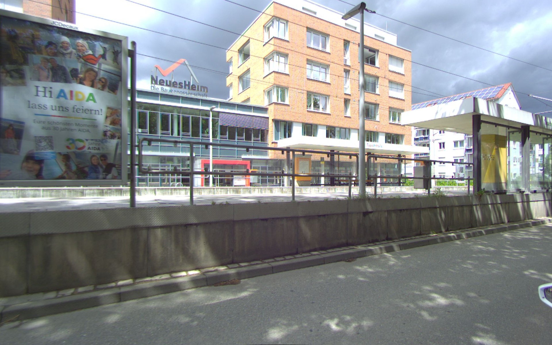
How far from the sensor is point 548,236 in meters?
7.46

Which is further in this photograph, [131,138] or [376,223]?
[376,223]

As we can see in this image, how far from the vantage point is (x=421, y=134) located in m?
54.5

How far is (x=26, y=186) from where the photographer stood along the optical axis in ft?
10.4

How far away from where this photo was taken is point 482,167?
9362 mm

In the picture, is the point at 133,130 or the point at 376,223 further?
the point at 376,223

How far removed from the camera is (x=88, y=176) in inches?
137

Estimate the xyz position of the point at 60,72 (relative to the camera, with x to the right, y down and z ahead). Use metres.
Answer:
(-2.55, -1.15, 3.32)

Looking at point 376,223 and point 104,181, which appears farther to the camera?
point 376,223

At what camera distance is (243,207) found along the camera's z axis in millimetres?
4392

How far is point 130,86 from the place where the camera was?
12.5 feet

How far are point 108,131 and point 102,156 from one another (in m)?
0.31

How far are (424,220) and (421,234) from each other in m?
0.38

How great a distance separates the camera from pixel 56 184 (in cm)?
329

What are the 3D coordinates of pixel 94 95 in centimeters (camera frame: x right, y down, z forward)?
(-226, -94, 349)

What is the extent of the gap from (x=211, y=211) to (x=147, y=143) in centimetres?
125

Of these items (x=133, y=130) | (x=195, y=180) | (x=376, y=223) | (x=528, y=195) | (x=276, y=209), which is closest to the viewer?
(x=133, y=130)

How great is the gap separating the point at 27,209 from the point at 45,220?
662 mm

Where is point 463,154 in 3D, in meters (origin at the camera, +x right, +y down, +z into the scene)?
(32.59, -3.44, 49.86)

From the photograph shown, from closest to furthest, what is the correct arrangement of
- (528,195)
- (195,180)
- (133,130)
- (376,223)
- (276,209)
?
(133,130) → (276,209) → (376,223) → (528,195) → (195,180)

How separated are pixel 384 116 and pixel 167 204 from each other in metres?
30.3

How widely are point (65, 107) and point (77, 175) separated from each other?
0.79 metres

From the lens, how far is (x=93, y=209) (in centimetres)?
353
